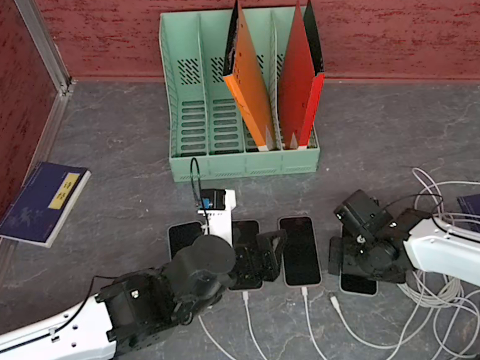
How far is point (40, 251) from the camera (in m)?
0.924
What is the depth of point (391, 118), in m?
1.162
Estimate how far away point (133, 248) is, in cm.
93.3
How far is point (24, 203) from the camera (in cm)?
98.7
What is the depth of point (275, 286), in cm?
88.1
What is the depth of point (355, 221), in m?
0.737
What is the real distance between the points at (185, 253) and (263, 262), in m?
0.154
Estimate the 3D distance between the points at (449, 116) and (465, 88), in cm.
12.8
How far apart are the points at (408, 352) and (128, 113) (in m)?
0.823
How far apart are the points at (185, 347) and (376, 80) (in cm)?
82.5
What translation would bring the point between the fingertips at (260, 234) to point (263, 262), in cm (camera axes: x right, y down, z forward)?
0.4, 1.7, -9.6
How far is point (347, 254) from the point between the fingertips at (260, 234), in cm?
17.8
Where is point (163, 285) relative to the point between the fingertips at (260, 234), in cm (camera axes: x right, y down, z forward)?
-12.2, 2.0, -18.1
